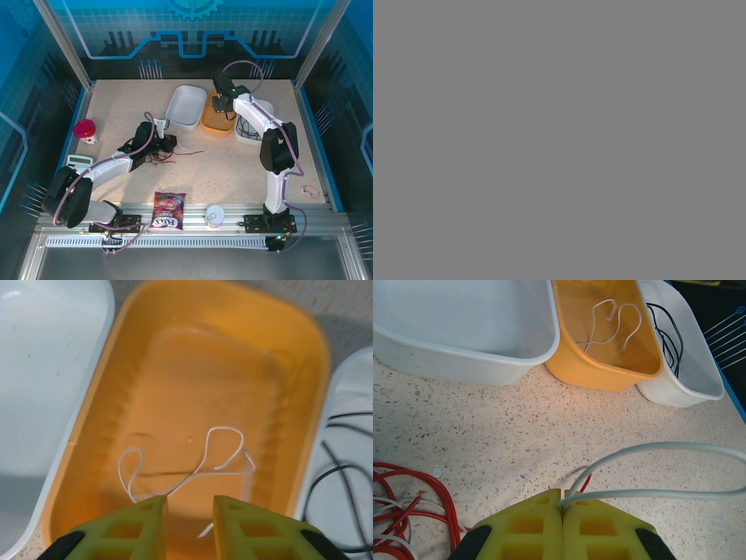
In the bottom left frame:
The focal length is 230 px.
Relative to the TCP, is the orange bin at (x=291, y=367) off to the right?
=> Yes
left/right distance from the fingertips to the white bin at (x=349, y=391)
Give it in metres. Leave out the unit. Use signs: + is right.
=> +0.159
How should the TCP move vertically in its camera image, up or down, to point straight at the orange bin at (x=291, y=367)?
=> up
In the wrist camera's image, what's the vertical gap between the white bin at (x=349, y=391) and the gripper's pointing direction? Give it in metres. Leave out the unit. Count up as positive.
=> +0.001
If the gripper moves 0.06 m in the direction it points, is it still short of the orange bin at (x=291, y=367), or not?
=> Yes
